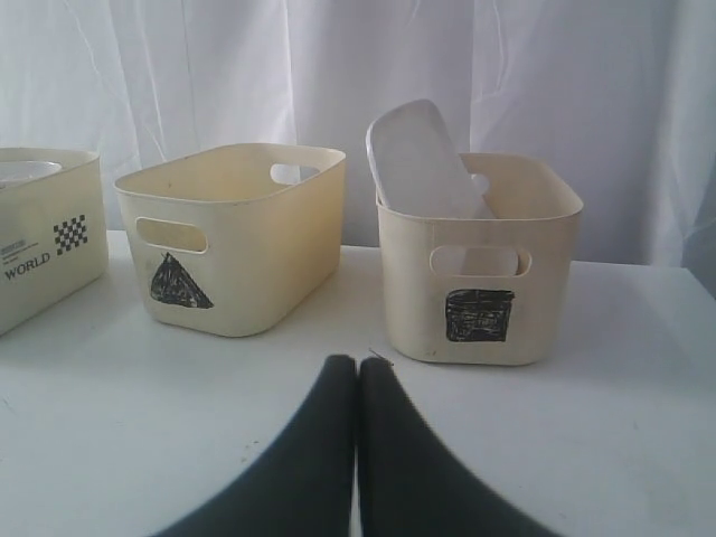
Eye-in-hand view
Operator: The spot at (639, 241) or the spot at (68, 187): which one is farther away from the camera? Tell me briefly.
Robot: Looks like the spot at (639, 241).
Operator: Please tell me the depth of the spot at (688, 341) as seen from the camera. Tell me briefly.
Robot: Approximately 50.4 centimeters.
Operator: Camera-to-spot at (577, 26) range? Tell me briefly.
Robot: 65.3 centimeters or so.
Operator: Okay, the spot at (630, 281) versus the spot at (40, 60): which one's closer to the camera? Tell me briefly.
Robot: The spot at (630, 281).
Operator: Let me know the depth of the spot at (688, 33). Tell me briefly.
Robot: 62.5 centimeters.
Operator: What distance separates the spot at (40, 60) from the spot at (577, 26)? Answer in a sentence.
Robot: I get 73.3 centimeters.
